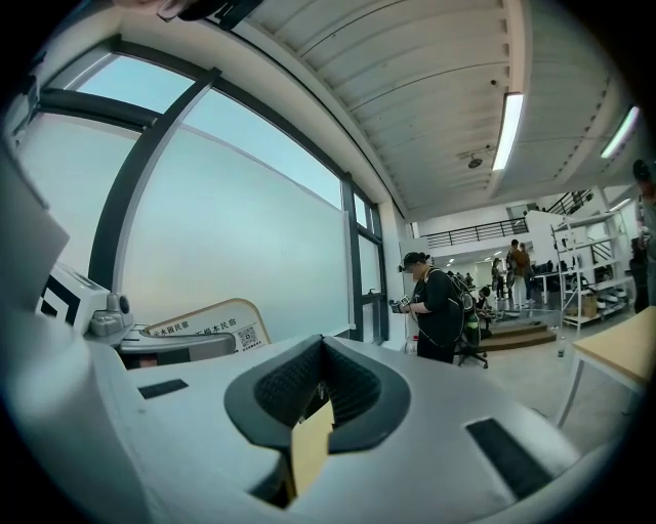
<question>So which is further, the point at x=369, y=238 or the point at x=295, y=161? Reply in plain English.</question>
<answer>The point at x=369, y=238 is the farther one.</answer>
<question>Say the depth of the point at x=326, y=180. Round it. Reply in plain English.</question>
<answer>The camera is 1.6 metres from the point at x=326, y=180.</answer>
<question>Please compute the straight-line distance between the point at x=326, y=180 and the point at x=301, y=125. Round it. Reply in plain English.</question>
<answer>Just about 0.6 metres.</answer>
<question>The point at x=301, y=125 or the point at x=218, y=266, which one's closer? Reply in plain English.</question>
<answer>The nearer one is the point at x=218, y=266.</answer>
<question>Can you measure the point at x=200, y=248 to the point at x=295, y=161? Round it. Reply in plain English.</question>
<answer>It comes to 1.1 metres.</answer>
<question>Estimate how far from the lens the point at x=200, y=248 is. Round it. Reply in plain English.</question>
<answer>That's 0.6 metres.</answer>
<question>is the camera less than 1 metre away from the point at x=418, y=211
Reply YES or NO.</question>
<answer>NO</answer>
